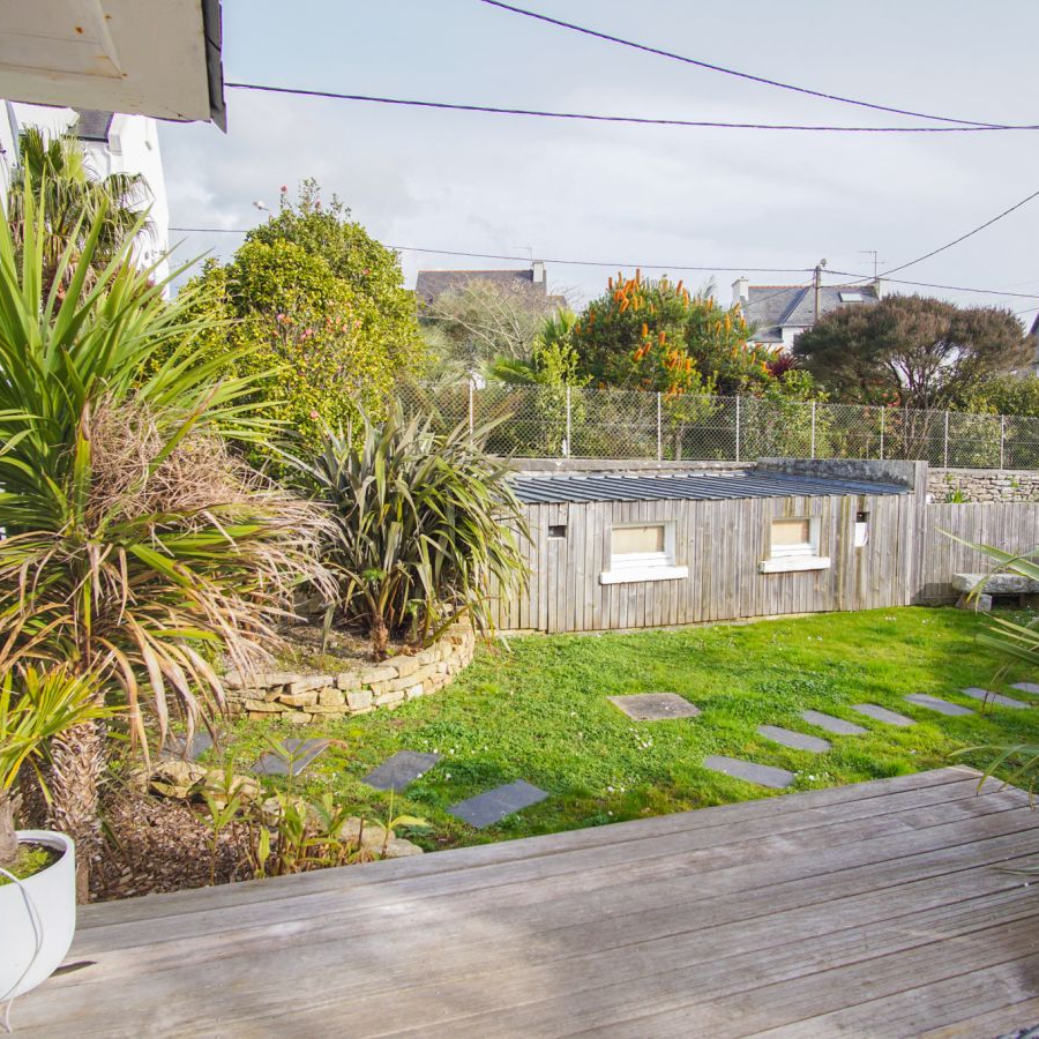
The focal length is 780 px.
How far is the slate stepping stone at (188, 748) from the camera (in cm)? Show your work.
Edge pixels: (164, 752), (214, 742)
True size ≈ 29.2 cm
Size in pixels = √((214 - 164)² + (752 - 742)²) = 51 px
Depth = focal length × true size / size in pixels = 780 × 29.2 / 51 = 446.6 cm
